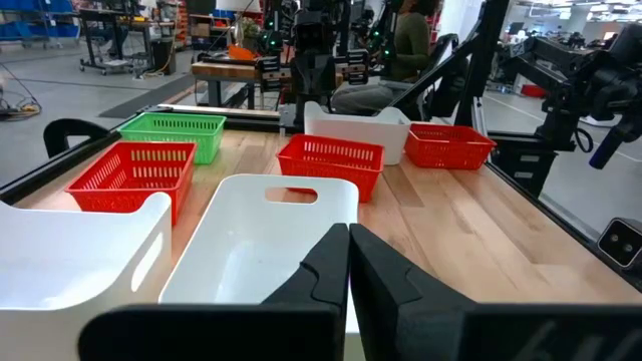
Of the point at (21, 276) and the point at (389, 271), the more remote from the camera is the point at (21, 276).
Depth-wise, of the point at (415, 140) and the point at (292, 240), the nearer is the point at (292, 240).
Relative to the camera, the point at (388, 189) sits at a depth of 525 mm.
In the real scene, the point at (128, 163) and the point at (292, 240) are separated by 279 mm, point to point.
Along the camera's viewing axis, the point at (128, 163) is 464 mm out.
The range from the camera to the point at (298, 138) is 534 mm.
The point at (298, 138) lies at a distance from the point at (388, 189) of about 168 mm.
